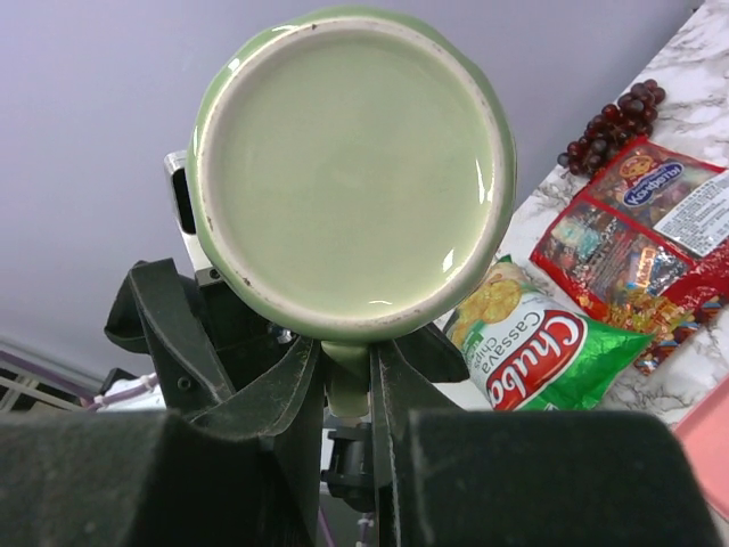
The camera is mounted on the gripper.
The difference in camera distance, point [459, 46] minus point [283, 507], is 571 millimetres.
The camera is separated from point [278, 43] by 95 millimetres.
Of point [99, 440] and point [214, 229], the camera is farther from point [214, 229].
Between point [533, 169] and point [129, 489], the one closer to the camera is point [129, 489].
